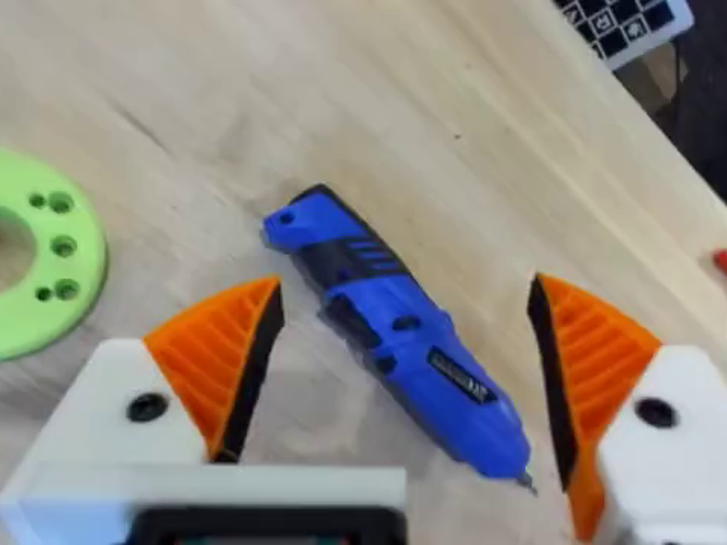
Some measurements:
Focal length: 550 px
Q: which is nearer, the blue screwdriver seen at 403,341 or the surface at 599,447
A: The surface at 599,447.
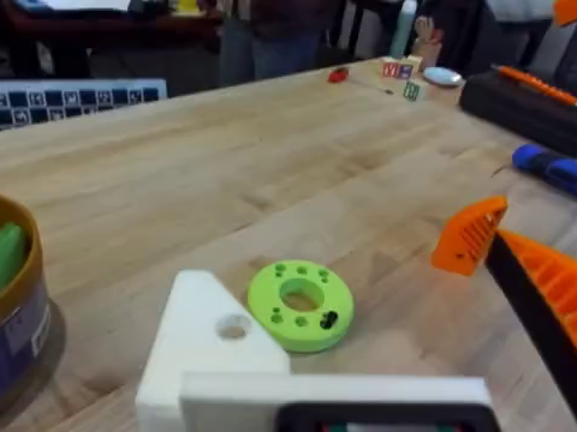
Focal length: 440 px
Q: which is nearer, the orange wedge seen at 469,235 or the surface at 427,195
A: The orange wedge seen at 469,235.
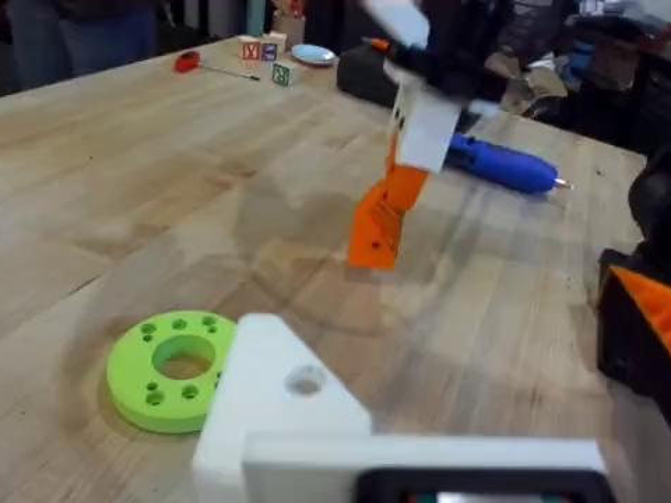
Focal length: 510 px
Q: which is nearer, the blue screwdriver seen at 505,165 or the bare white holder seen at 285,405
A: The bare white holder.
